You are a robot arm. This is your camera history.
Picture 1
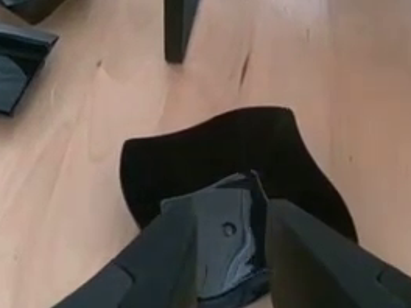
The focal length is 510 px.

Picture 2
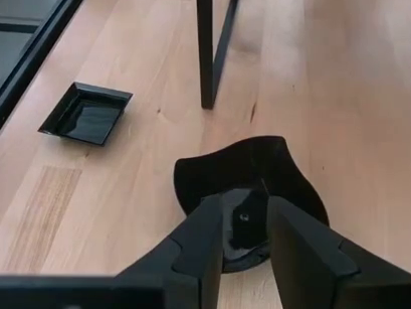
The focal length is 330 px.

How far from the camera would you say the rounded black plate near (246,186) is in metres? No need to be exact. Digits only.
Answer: 0.23
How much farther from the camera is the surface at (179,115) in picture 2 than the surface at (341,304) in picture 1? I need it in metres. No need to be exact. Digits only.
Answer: 0.23
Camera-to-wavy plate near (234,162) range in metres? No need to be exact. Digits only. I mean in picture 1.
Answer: 0.23
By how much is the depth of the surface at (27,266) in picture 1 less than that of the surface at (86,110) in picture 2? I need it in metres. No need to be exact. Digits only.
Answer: 0.07
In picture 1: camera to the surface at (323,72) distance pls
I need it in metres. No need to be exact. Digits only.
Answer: 0.31
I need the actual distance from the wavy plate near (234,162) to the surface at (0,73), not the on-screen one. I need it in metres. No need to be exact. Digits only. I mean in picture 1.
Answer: 0.15
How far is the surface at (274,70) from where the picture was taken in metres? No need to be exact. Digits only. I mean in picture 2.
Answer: 0.34
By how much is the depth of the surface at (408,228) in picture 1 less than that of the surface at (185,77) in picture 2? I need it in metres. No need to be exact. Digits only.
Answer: 0.08
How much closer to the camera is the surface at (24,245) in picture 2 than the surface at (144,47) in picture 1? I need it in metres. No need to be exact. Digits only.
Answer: 0.07
